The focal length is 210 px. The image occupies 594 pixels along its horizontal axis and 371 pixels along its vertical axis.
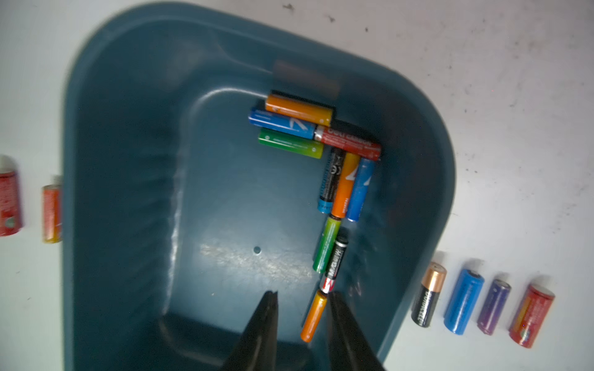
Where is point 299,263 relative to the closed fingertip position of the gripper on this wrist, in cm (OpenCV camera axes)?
(0.2, 0.8, 7.2)

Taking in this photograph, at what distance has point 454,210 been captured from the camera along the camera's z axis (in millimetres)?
157

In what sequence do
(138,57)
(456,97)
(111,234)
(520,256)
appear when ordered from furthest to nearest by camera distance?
(520,256) → (456,97) → (111,234) → (138,57)

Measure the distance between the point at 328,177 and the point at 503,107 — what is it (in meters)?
0.125

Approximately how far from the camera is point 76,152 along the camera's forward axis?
8.6 centimetres

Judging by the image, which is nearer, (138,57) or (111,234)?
(138,57)

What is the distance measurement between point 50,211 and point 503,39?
333 millimetres

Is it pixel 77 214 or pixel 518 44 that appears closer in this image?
pixel 77 214

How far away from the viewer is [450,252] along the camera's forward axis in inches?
6.53

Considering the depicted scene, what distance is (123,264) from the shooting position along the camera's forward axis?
4.87 inches

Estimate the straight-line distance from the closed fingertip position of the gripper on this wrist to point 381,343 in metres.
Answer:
0.065

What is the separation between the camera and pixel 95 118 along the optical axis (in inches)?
3.49

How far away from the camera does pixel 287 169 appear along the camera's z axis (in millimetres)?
149

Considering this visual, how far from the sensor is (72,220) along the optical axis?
0.300 ft

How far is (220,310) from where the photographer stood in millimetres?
178

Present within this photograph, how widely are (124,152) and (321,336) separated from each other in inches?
7.38

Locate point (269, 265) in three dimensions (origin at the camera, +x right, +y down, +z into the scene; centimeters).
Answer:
(-2.2, 6.1, 16.8)

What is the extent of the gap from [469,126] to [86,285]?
0.245 metres

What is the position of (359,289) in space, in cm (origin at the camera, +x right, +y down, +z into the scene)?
(4.6, 7.0, 15.0)

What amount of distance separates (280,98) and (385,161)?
3.13 inches

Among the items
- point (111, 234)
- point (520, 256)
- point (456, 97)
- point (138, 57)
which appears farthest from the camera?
point (520, 256)

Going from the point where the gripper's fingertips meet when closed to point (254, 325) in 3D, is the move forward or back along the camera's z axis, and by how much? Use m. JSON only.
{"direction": "back", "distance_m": 0.022}

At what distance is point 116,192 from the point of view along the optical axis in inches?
4.27

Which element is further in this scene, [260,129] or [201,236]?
[201,236]

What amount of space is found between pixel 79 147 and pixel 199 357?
18.1 centimetres

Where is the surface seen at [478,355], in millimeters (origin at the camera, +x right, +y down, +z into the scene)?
(166, 146, 190)

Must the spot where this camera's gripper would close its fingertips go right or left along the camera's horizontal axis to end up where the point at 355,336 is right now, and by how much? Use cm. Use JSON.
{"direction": "right", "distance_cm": 1.8}
